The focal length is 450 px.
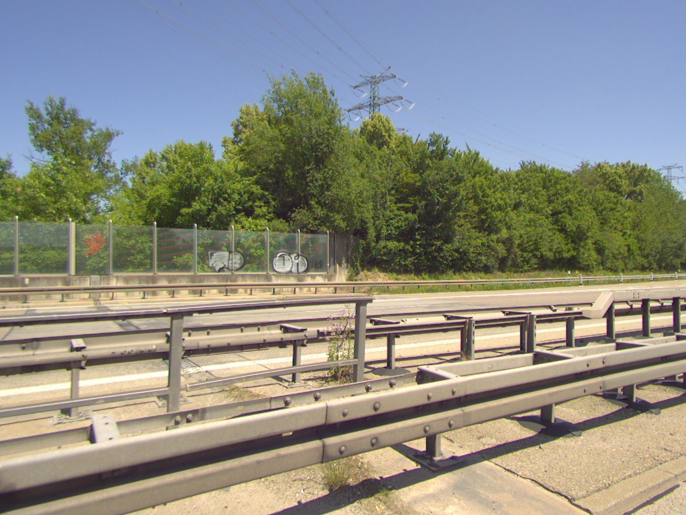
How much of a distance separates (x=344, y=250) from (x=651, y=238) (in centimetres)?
5775

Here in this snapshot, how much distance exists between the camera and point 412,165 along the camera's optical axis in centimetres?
3768

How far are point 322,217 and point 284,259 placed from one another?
4148mm

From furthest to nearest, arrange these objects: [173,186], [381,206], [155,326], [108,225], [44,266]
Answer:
[381,206] > [173,186] > [108,225] > [44,266] > [155,326]

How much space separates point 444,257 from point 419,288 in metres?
8.06

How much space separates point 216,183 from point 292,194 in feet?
16.7

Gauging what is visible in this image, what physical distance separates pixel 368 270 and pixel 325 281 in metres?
8.04

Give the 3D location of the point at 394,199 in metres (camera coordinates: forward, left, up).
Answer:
(37.40, -4.18, 4.54)

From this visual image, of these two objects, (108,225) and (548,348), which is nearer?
(548,348)

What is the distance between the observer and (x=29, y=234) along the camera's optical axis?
768 inches

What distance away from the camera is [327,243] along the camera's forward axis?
100 feet

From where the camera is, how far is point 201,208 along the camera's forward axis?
85.0 ft

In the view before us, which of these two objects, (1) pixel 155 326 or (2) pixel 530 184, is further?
(2) pixel 530 184

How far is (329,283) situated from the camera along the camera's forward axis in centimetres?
2647

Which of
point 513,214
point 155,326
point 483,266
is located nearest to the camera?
point 155,326

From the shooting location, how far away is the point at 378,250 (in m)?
34.8

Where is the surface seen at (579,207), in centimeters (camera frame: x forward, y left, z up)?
(5214, -2676, 545)

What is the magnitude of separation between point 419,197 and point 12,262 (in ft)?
87.2

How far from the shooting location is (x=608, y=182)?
78.6 meters

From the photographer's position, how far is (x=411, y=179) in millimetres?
36067

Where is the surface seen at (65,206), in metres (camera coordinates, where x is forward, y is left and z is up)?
(22.60, 14.05, 2.46)

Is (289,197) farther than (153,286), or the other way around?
(289,197)

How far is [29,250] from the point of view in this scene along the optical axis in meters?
19.5
